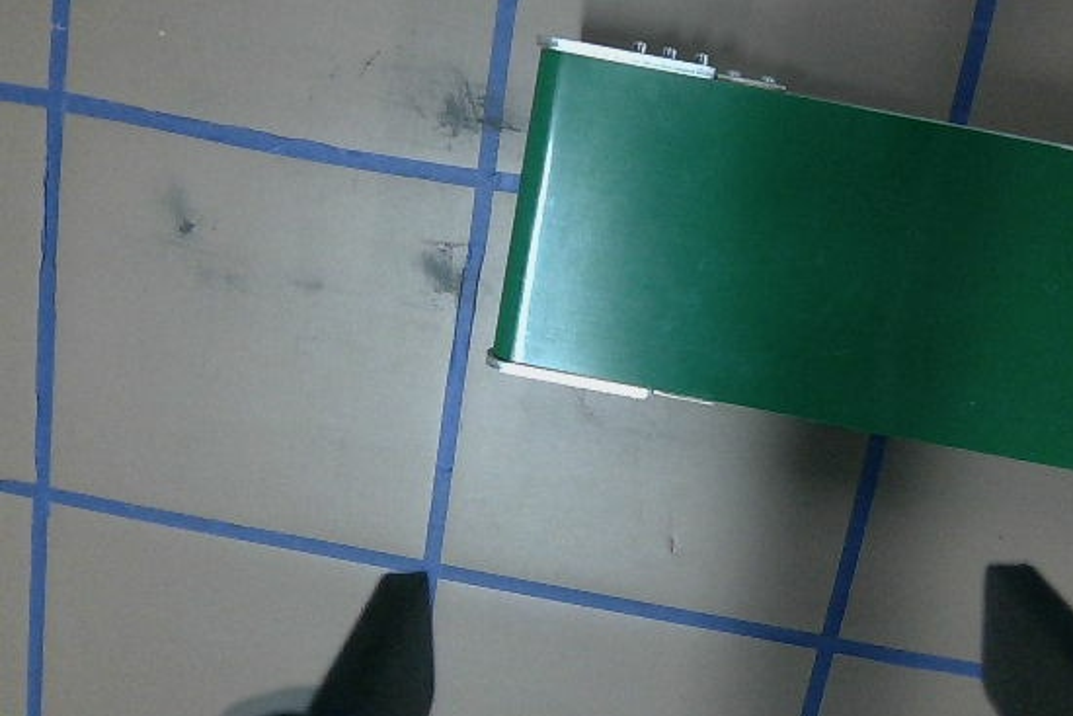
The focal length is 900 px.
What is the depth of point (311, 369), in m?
0.516
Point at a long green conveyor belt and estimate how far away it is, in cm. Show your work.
Pixel: (847, 266)
Edges: (867, 429), (923, 120)
Size in the image = √((923 − 867)² + (429 − 120)²) = 314 px
Real size ≈ 14.6 cm
Distance from the camera = focal length × real size / size in the image = 900 × 14.6 / 314 = 41.8 cm
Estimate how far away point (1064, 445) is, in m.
0.423
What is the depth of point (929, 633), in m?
0.526
